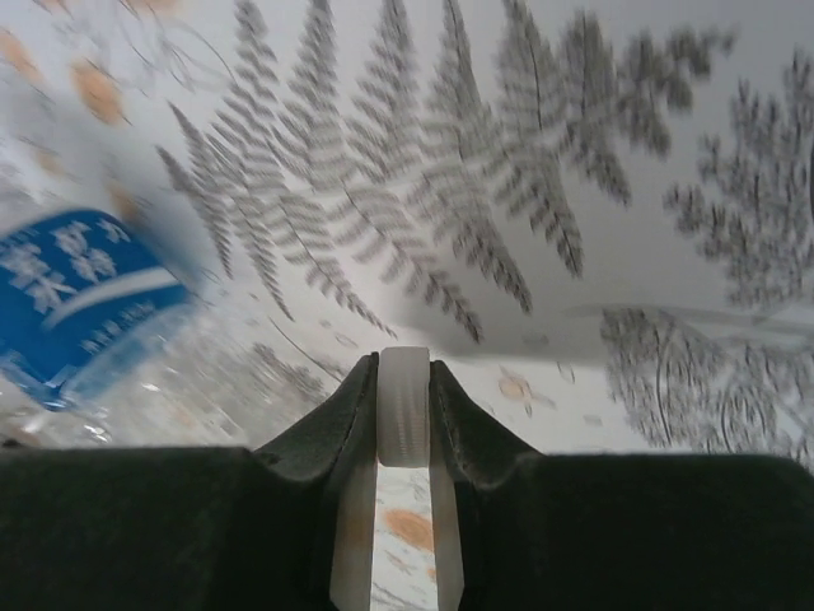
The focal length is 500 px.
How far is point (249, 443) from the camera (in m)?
0.256
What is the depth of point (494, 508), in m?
0.045
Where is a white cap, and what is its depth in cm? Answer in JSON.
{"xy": [405, 405], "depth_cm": 13.3}
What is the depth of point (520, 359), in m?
0.142
